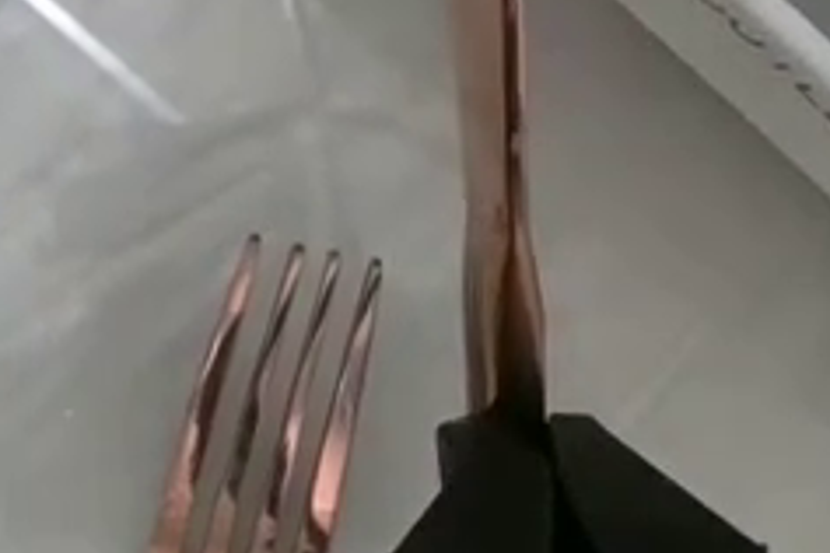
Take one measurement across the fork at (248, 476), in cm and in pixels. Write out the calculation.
Real size ~ 2.3 cm
Edge pixels: (171, 460), (343, 496)
Size in pixels = sqrt((343 - 171)**2 + (496 - 460)**2) = 176 px
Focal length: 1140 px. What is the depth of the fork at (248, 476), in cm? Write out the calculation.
Distance from the camera = focal length * real size / size in pixels = 1140 * 2.3 / 176 = 14.9 cm
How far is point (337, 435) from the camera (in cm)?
15.0
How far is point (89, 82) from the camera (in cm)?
14.5
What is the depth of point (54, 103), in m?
0.14
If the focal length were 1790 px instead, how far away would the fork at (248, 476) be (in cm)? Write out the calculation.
Distance from the camera = focal length * real size / size in pixels = 1790 * 2.3 / 176 = 23.4 cm
